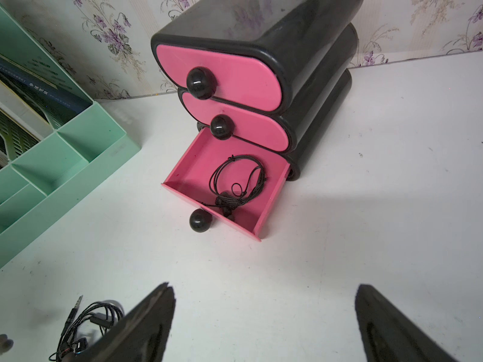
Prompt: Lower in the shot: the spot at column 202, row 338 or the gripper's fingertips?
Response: the spot at column 202, row 338

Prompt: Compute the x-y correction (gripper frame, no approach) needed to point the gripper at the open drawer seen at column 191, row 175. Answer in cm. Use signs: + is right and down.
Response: [-11.8, 6.0]

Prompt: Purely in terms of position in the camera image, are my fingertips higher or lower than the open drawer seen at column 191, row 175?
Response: lower

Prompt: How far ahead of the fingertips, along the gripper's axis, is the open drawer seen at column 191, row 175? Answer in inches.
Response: 9.7

